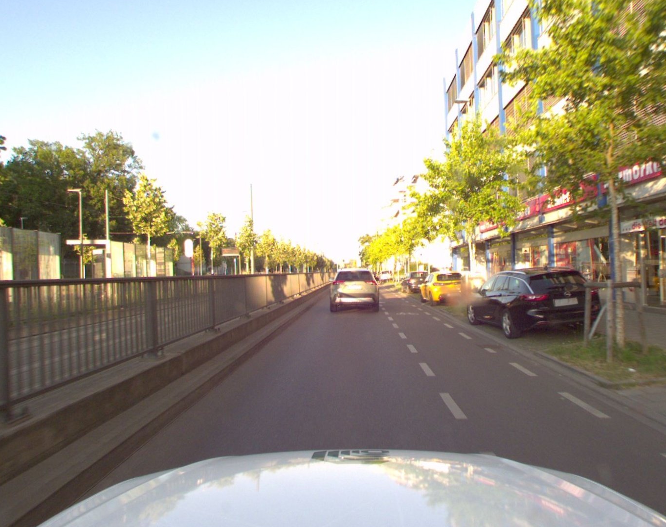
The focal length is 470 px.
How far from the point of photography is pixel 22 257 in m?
15.7

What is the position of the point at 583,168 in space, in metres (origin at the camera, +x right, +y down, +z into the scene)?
(3.73, -1.40, 7.01)

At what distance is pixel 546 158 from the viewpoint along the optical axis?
25.4 feet

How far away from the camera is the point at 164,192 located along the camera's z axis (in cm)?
2245

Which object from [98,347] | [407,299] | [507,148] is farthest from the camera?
[407,299]

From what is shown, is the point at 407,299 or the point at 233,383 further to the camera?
the point at 407,299

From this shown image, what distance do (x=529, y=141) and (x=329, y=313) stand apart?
11.5m

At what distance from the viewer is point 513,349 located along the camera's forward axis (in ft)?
30.0

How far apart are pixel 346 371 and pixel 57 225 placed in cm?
6887

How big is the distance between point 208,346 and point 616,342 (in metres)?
6.39

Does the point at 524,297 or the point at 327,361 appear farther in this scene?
the point at 524,297

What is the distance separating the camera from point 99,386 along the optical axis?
14.8 feet

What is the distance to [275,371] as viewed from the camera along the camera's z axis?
23.8ft

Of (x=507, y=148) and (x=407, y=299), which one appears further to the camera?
(x=407, y=299)

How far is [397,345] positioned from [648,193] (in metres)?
7.91

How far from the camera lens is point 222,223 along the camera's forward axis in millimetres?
31668

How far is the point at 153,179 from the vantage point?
72.3 feet

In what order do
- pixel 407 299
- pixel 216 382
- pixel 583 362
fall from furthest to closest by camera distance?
pixel 407 299
pixel 583 362
pixel 216 382

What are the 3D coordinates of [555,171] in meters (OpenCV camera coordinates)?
(3.57, -1.45, 7.54)

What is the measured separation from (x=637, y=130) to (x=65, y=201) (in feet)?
226

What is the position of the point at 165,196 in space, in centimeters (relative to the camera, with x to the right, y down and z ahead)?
(-779, -306, 2224)

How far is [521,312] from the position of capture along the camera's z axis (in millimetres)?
9700

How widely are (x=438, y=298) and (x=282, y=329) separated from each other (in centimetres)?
950
